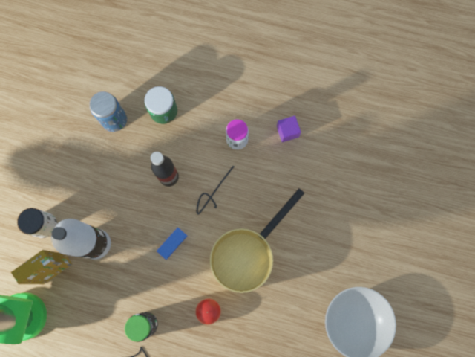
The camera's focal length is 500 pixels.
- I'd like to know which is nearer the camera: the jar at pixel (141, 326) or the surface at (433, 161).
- The jar at pixel (141, 326)
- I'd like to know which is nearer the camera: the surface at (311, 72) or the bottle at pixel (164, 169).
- The bottle at pixel (164, 169)
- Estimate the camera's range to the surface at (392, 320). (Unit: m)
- About 1.35 m
